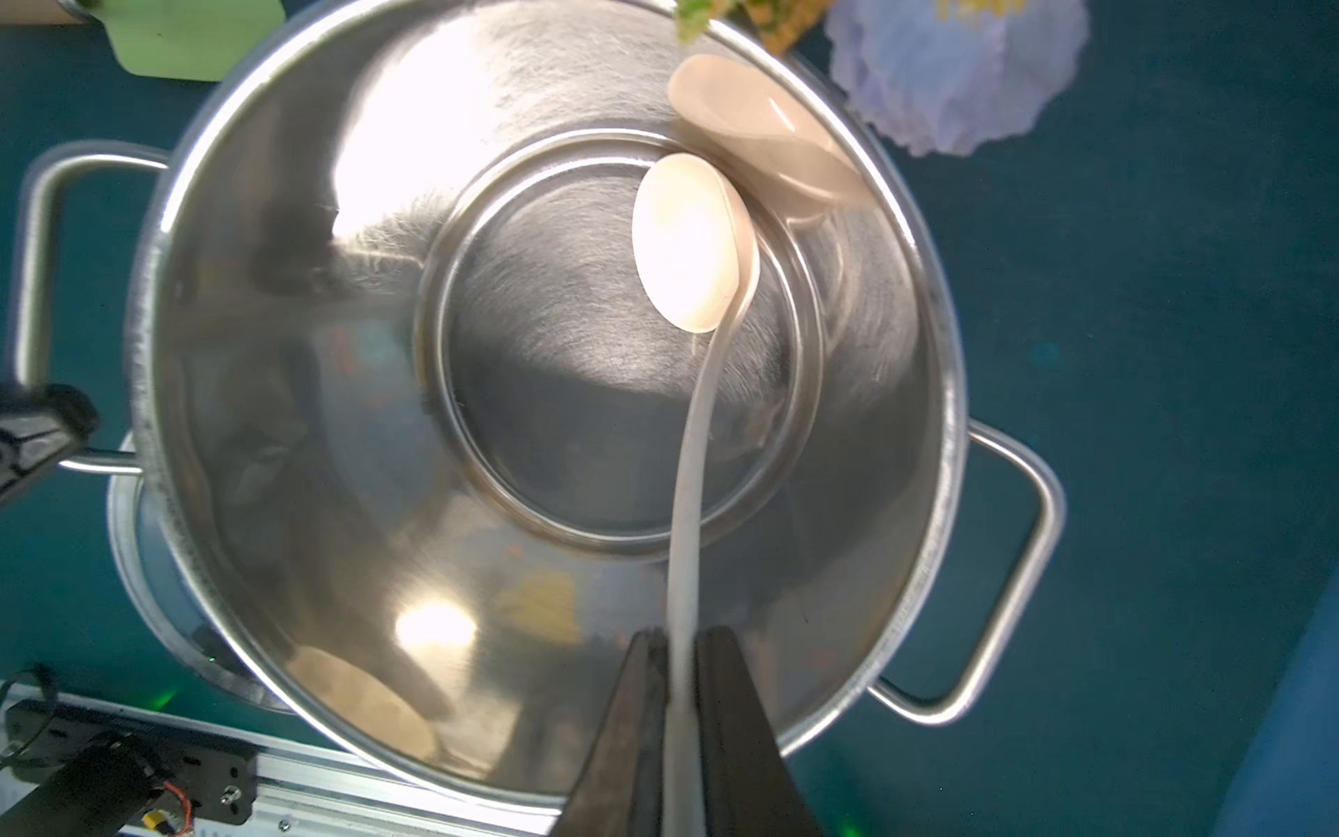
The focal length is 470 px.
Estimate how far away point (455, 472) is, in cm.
31.1
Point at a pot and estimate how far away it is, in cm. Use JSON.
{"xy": [411, 373], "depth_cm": 29.2}
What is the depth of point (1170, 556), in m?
0.33
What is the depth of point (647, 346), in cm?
31.0
